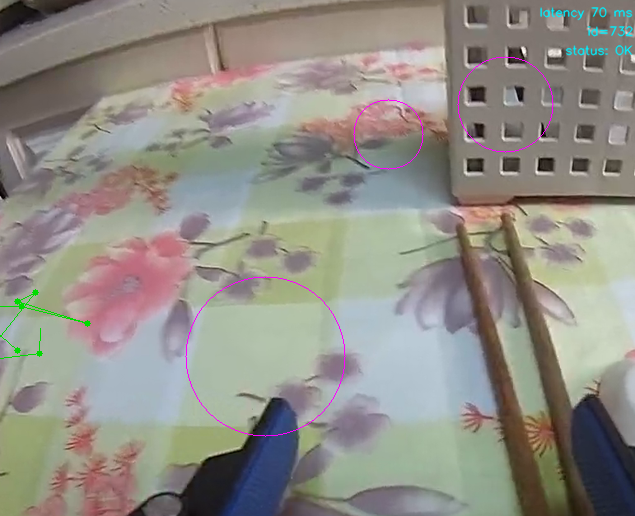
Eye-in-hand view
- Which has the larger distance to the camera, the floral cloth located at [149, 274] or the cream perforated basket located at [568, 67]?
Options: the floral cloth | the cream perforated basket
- the floral cloth
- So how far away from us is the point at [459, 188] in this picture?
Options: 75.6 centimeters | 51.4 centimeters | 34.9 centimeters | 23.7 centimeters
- 23.7 centimeters
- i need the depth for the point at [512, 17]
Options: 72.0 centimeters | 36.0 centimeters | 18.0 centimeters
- 18.0 centimeters
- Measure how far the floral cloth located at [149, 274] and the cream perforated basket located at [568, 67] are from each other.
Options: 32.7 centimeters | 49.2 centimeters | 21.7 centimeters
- 21.7 centimeters
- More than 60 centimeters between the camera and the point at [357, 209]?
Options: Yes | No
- No
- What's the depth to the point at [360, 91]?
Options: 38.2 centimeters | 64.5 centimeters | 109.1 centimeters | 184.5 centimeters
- 38.2 centimeters
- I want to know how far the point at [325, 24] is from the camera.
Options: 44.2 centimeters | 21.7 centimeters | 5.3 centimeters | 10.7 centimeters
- 44.2 centimeters
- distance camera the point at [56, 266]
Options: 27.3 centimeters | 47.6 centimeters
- 27.3 centimeters
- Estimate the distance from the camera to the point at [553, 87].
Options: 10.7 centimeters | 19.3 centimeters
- 19.3 centimeters
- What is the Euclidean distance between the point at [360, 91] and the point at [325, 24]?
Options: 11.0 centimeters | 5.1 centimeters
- 11.0 centimeters
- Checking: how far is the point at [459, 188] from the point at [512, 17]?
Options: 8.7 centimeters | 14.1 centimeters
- 8.7 centimeters
